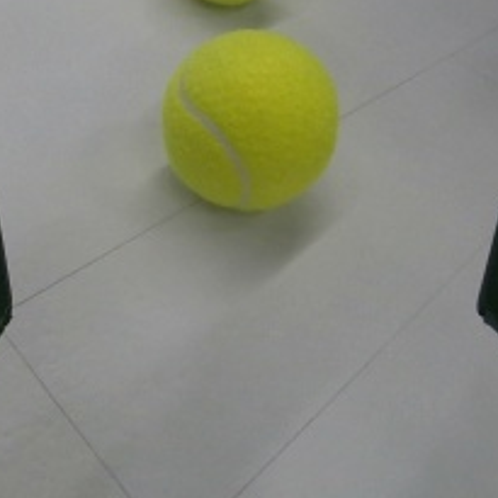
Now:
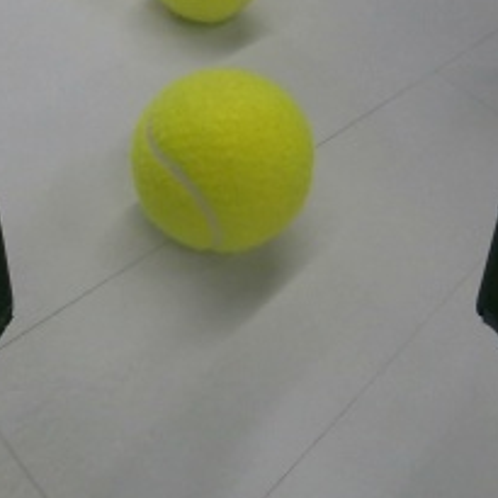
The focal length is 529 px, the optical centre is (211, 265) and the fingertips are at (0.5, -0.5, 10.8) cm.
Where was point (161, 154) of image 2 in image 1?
[193, 108]
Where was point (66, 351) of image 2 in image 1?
[97, 299]
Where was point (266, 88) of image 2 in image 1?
[294, 47]
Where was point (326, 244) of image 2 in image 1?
[349, 208]
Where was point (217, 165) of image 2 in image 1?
[248, 116]
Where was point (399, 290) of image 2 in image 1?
[419, 253]
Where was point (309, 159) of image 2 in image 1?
[335, 119]
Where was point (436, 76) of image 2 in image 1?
[451, 60]
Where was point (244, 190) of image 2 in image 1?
[273, 142]
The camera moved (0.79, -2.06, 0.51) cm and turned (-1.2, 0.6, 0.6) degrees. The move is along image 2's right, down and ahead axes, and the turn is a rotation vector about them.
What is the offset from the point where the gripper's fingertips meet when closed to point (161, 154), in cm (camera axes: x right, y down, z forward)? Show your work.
In image 1: (193, 108)
Lens distortion: small
Corrected for the turn = (193, 108) rotated by (1.2, -0.6, -0.6) degrees = (186, 96)
Disparity in y = 96 − 154 = -58 px
Pixels from centre = 96 − 265 = -169 px
Depth = (focal length × move down − pixels from centre × move ahead) / disparity = (529 × (-2.06) − (-169) × 0.51) / (-58) = (-1089.74 − (-86.19)) / (-58) = -1003.55 / (-58) = 17.3 cm
Right of the camera = (x − centre x) × depth / focal length = (161 − 211) × 17.3 / 529 = -1.6 cm
Down from the camera = (y − centre y) × depth / focal length = (154 − 265) × 17.3 / 529 = -3.6 cm
From the fingertips = (right, down, depth) − fingertips = (-1.6, -3.6, 17.3) − (0.5, -0.5, 10.8) = (-2.1, -3.1, 6.5) cm
Would closing now pinch that exact spot? no
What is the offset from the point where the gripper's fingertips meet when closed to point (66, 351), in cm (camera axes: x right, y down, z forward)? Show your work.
In image 1: (97, 299)
Lens distortion: small
Corrected for the turn = (97, 299) rotated by (1.2, -0.6, -0.6) degrees = (92, 289)
Disparity in y = 289 − 351 = -62 px
Pixels from centre = 289 − 265 = 24 px
Depth = (focal length × move down − pixels from centre × move ahead) / disparity = (529 × (-2.06) − 24 × 0.51) / (-62) = (-1089.74 − 12.24) / (-62) = -1101.98 / (-62) = 17.8 cm
Right of the camera = (x − centre x) × depth / focal length = (66 − 211) × 17.8 / 529 = -4.9 cm
Down from the camera = (y − centre y) × depth / focal length = (351 − 265) × 17.8 / 529 = 2.9 cm
From the fingertips = (right, down, depth) − fingertips = (-4.9, 2.9, 17.8) − (0.5, -0.5, 10.8) = (-5.4, 3.4, 7.0) cm
Would closing now pinch that exact spot? no
